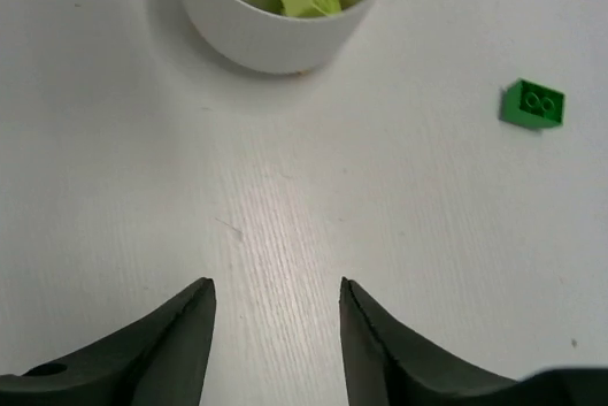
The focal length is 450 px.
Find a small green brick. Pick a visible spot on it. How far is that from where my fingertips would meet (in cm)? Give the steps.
Where the fingertips would meet: pixel (276, 289), depth ≈ 14.9 cm
Small green brick: pixel (531, 106), depth ≈ 39.5 cm
Ahead = object depth - fingertip depth = 39.5 - 14.9 = 24.6 cm
Right of the fingertips ≈ 21.5 cm
Down from the fingertips ≈ -13.4 cm
Straight-line distance = √(ahead² + right² + down²) = √(24.6² + 21.5² + (-13.4)²) = 35.3 cm
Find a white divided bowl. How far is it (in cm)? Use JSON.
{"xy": [266, 41], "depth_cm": 30.1}
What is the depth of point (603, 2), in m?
0.457
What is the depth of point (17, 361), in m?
0.301
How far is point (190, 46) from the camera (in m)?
0.356
